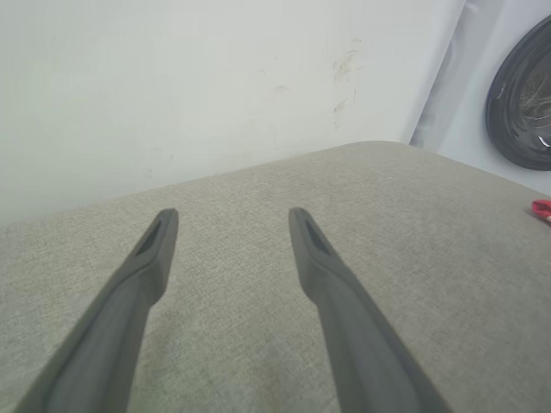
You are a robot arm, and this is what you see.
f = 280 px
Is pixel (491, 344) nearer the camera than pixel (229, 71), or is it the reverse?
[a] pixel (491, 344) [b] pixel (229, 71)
[a] pixel (491, 344)
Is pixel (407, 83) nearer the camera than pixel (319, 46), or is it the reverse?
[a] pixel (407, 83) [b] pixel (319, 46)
[b] pixel (319, 46)
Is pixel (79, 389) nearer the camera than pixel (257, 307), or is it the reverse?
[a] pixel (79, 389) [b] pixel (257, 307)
[a] pixel (79, 389)
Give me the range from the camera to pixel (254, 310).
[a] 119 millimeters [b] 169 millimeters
[b] 169 millimeters
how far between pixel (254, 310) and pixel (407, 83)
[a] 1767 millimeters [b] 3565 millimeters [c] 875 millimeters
[c] 875 millimeters
